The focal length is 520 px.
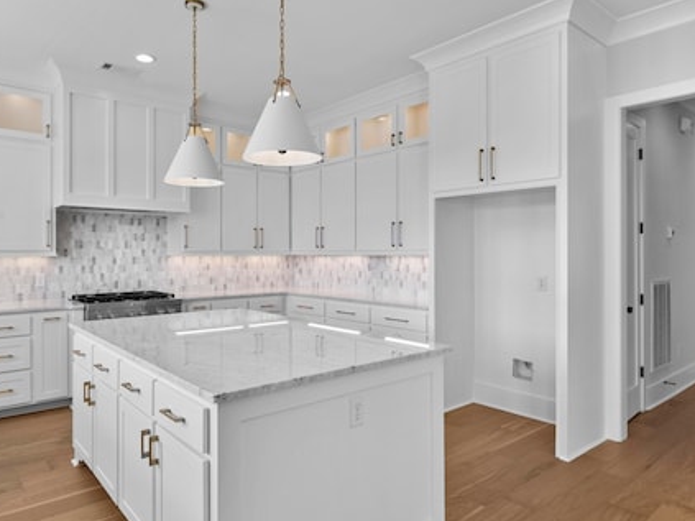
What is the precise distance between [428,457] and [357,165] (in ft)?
10.5

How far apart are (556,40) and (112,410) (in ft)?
10.6

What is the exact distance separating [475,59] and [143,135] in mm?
2785

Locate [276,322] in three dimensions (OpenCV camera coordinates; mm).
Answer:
(-395, 343, 2853)

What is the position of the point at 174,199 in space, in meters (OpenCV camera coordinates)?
(-1.59, -0.56, 4.66)

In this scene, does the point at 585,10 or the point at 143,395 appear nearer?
the point at 143,395

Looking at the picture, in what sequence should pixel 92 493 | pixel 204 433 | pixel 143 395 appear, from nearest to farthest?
pixel 204 433, pixel 143 395, pixel 92 493

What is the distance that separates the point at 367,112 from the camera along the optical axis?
4.94 m

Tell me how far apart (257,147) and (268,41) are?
1834 millimetres

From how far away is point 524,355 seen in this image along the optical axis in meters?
4.12

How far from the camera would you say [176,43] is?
3.54 metres

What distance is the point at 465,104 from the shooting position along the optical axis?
3.75 m

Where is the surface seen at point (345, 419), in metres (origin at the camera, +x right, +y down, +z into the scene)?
(-0.01, 0.59, 1.97)

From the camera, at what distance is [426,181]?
4.39 metres

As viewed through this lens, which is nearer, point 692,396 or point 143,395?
point 143,395

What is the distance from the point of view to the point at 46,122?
408 cm

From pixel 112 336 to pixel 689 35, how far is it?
11.9 feet

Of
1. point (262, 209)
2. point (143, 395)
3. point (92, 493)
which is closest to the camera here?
point (143, 395)

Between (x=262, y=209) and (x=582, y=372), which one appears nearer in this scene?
(x=582, y=372)

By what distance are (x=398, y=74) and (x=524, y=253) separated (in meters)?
1.76

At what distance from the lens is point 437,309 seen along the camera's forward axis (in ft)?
13.2

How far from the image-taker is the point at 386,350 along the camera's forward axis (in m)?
2.17

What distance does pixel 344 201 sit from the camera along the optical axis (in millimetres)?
5097
